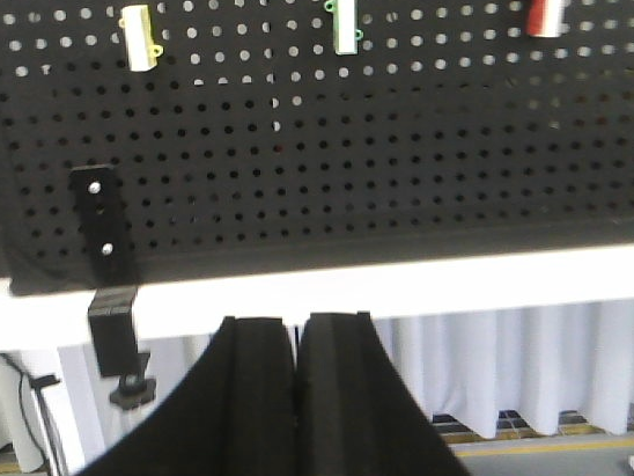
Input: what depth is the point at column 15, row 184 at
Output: Roughly 0.388 metres
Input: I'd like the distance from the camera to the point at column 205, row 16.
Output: Roughly 0.354 metres
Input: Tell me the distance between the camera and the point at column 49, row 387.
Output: Roughly 0.729 metres
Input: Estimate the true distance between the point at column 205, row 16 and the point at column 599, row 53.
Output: Roughly 0.266 metres
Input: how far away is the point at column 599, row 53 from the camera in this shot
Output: Roughly 0.392 metres
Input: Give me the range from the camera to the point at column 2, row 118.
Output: Roughly 0.370 metres
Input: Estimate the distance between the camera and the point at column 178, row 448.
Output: Roughly 0.074 metres
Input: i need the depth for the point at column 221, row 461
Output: Roughly 0.074 metres
